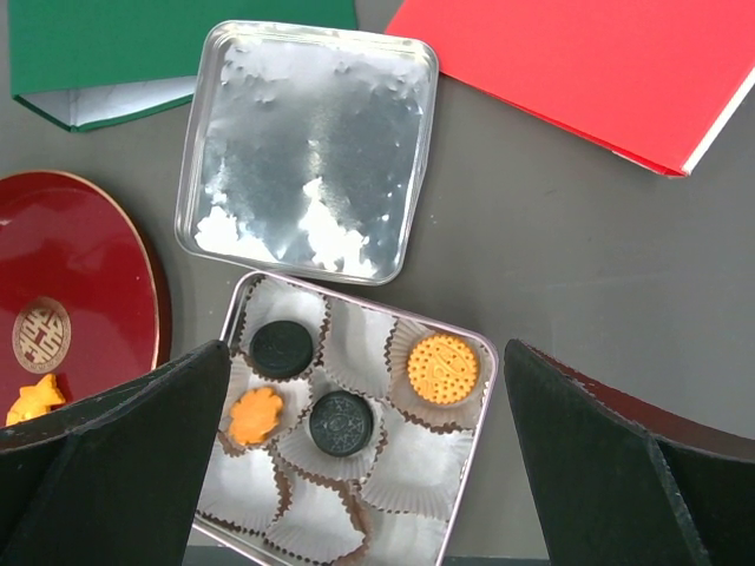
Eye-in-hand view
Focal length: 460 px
[request] Jaw opening for the orange flower @ <255, 412> in centimeters?
[reply] About 4.2 centimetres across.
[request] How far would I have to move to get from the tin lid @ <308, 136> to the orange round @ <441, 366> in a straight line in centimeters?
[reply] Estimated: 19.9 centimetres.
